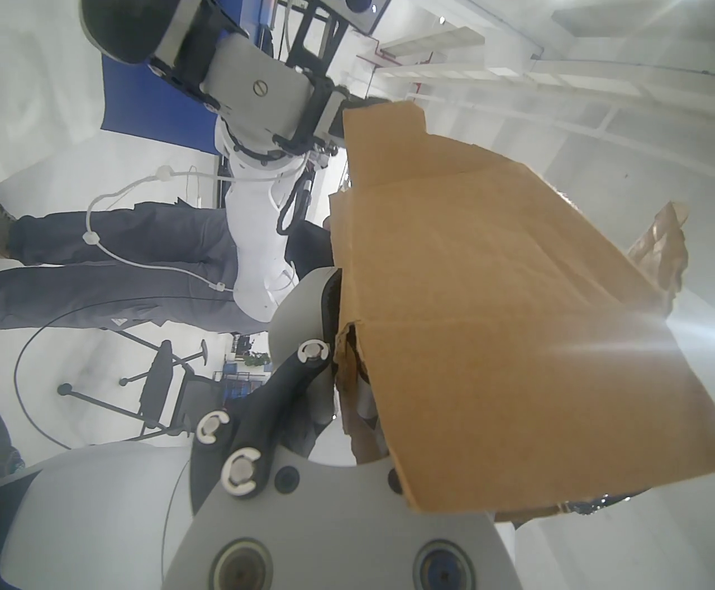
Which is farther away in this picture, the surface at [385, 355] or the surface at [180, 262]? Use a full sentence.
Depth comparison of the surface at [385, 355] and the surface at [180, 262]: the farther is the surface at [180, 262].
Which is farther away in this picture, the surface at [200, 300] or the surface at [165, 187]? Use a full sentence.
Depth comparison of the surface at [200, 300] and the surface at [165, 187]: the farther is the surface at [165, 187].
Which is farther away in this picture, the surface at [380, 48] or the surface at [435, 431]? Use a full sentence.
Depth comparison of the surface at [380, 48] and the surface at [435, 431]: the farther is the surface at [380, 48].
